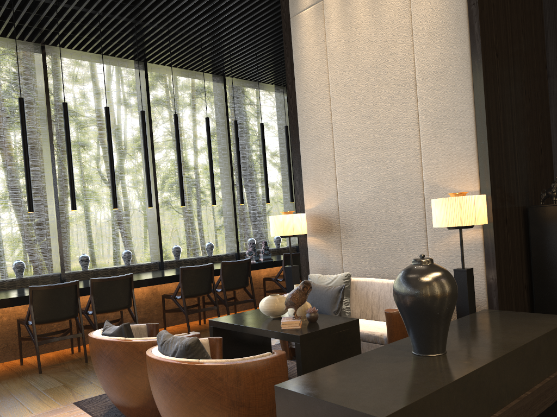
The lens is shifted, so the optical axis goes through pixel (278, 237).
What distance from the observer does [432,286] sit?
2.26 meters

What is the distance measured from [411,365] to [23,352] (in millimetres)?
4547

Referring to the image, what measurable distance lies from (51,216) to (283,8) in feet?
13.5

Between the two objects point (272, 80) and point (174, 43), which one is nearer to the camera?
point (174, 43)

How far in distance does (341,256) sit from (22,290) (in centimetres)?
366

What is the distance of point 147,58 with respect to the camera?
295 inches

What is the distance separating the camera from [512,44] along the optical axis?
3.91 meters

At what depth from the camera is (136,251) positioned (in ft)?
69.1

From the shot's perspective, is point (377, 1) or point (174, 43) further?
point (174, 43)

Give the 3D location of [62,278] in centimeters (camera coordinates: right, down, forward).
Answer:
(-298, 57, 663)

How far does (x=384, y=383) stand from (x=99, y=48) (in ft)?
21.5

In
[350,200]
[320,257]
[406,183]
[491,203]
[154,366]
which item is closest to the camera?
[154,366]

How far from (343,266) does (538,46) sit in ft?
8.62

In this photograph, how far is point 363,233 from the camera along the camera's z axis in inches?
179

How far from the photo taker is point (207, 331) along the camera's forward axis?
585cm

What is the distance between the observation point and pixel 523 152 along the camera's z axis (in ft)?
13.0

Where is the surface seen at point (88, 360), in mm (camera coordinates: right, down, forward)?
(-1926, 1255, 4893)

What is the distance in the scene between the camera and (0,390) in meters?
4.09

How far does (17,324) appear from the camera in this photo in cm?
488

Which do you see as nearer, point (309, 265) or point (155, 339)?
point (155, 339)

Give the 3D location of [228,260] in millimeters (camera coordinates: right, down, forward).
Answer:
(-882, 415, 8531)

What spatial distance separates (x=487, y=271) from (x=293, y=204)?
612cm

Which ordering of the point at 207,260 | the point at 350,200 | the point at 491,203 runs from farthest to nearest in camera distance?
the point at 207,260, the point at 350,200, the point at 491,203
